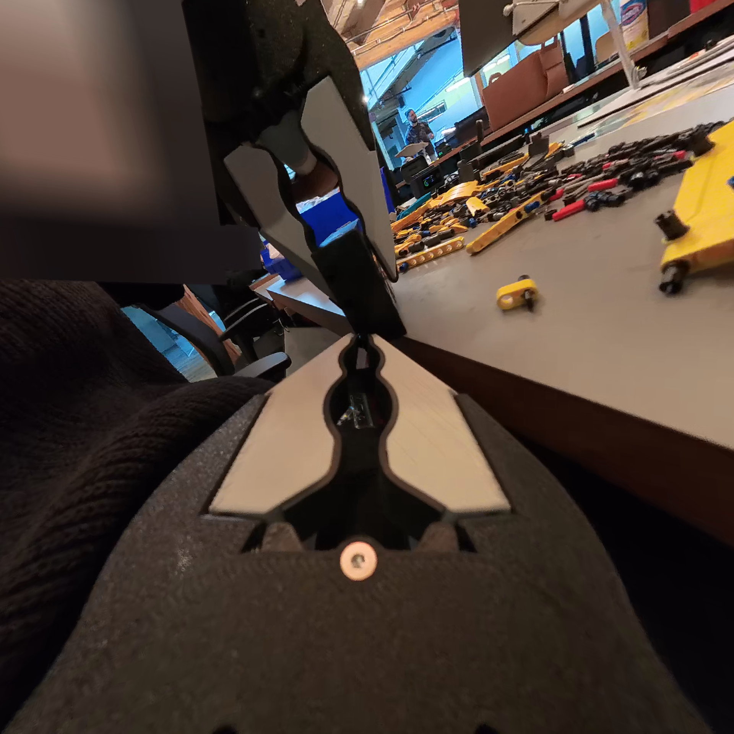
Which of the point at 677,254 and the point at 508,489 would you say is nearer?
the point at 508,489

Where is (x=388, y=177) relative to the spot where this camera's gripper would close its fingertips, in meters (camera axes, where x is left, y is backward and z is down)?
(-0.059, -0.711, -0.516)

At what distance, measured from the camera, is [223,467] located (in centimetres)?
7.3

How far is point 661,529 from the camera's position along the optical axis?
0.080m

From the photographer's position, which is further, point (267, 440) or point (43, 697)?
point (267, 440)

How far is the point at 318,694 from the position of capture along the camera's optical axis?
0.039 meters

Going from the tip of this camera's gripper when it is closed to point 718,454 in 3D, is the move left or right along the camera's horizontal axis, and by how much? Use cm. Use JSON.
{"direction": "right", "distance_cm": 6.4}

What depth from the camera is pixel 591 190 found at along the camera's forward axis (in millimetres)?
196

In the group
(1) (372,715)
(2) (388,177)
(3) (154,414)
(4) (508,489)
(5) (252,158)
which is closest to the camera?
(1) (372,715)

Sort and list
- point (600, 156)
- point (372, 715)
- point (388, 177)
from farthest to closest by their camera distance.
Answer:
1. point (388, 177)
2. point (600, 156)
3. point (372, 715)

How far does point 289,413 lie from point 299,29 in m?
0.181

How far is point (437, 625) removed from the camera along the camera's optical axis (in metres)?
0.045

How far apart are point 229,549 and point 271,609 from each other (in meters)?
0.016

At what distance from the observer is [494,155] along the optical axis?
642 mm

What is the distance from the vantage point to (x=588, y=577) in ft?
0.177

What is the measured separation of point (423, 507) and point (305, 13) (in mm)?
218

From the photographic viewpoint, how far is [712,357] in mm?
69

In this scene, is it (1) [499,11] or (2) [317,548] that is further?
(1) [499,11]

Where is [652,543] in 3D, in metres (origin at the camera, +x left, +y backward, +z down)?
(-0.074, -0.079, 0.046)

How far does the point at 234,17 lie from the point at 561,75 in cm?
255.5

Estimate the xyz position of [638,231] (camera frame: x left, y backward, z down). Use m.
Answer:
(-0.114, -0.129, -0.057)

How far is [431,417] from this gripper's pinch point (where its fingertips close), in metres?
0.073

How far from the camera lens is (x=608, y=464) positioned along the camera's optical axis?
0.271 ft

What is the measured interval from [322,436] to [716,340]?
0.097m

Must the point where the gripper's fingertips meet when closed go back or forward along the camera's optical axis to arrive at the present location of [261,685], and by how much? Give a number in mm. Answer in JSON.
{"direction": "back", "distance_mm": 113}

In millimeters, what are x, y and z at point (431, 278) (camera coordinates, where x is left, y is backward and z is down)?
(-45, -215, -62)

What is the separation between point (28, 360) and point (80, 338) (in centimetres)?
3.6
